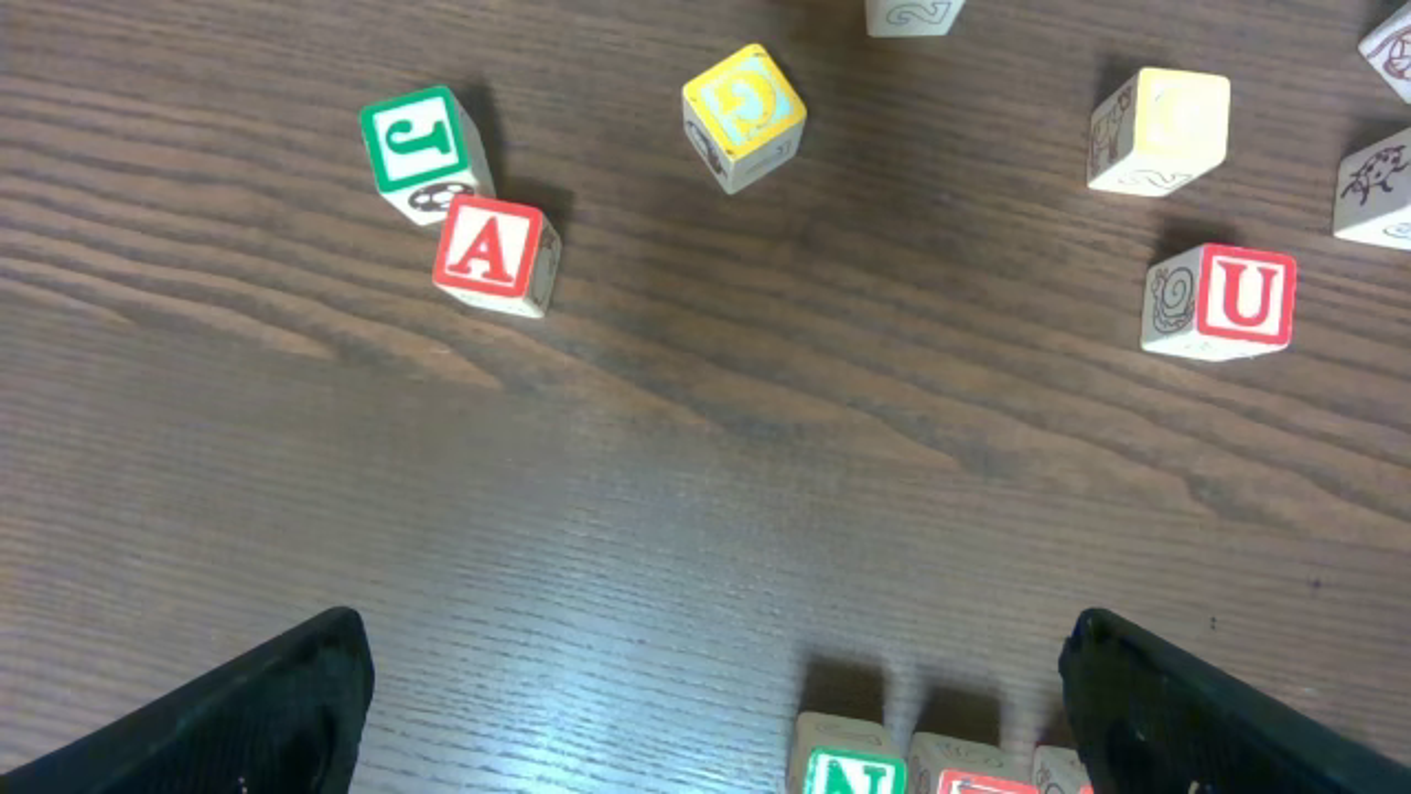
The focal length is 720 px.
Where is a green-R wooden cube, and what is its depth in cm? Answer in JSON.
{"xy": [419, 129], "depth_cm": 22.6}
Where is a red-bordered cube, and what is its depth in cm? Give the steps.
Position in the image: (497, 256)
Edges: (442, 243), (556, 268)
Size in pixels = √((556 − 442)² + (268 − 243)²) = 117 px
True size ≈ 3.6 cm
Depth = focal length × true size ÷ size in pixels = 720 × 3.6 ÷ 117 = 22.2 cm
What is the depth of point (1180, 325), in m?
0.229
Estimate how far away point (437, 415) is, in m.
0.250
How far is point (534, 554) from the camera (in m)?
0.246
